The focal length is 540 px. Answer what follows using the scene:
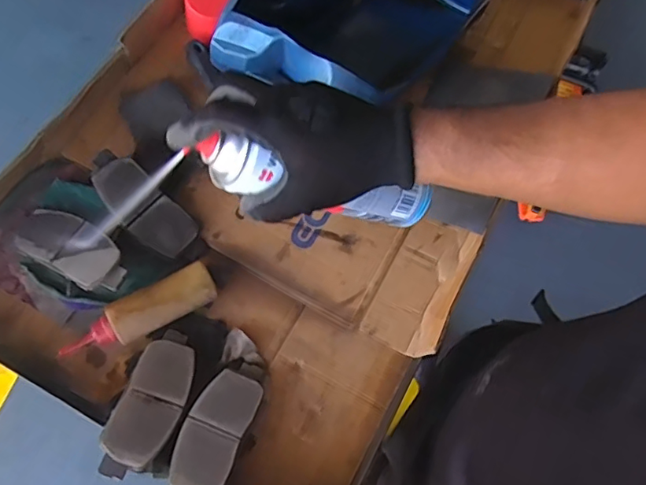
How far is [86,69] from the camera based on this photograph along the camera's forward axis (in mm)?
1941

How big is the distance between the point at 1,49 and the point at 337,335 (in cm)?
187.5

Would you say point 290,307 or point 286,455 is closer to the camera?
point 286,455

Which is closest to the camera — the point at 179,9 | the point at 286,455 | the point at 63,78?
the point at 286,455

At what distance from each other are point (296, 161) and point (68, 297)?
315 mm

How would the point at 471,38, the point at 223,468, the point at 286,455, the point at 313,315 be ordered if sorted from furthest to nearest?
the point at 471,38 > the point at 313,315 > the point at 286,455 > the point at 223,468

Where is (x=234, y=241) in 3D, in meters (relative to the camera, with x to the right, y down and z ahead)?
(-0.099, -0.001, 0.606)

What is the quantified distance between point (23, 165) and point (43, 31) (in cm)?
164.1

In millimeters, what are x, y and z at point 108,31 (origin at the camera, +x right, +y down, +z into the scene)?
(-768, -754, 1942)

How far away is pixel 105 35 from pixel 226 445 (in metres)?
1.852

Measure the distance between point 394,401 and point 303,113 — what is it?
337 mm

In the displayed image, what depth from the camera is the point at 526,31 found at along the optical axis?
2.480 ft

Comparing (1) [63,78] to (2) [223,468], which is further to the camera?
(1) [63,78]

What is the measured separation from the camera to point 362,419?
553 millimetres

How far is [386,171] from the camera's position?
386 millimetres

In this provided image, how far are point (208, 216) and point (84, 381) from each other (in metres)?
0.212

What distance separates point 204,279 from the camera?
549mm

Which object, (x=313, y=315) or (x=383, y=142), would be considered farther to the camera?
(x=313, y=315)

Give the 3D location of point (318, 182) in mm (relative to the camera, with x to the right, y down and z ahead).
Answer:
(-3, -43, 389)

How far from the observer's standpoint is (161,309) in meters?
0.541

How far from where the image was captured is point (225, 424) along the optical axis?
1.655 ft

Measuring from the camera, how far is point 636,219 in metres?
0.392

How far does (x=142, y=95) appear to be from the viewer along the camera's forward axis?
64.3 centimetres
